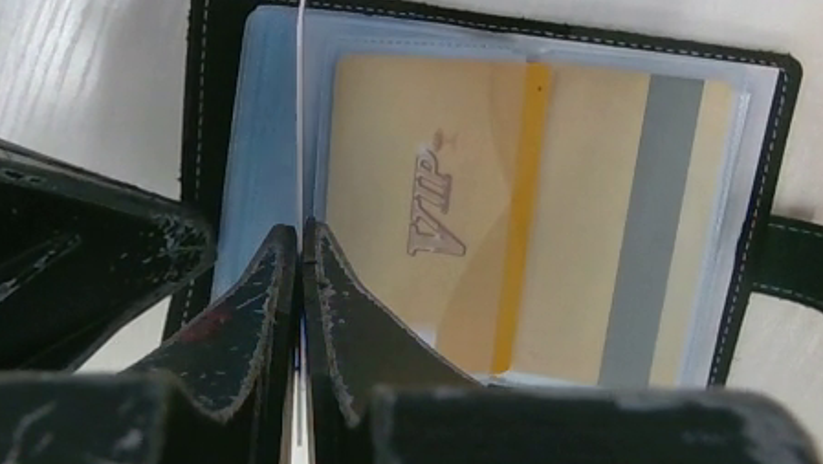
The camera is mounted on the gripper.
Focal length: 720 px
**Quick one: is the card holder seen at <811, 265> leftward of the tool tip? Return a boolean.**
false

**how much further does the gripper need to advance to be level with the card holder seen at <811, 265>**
0.009 metres

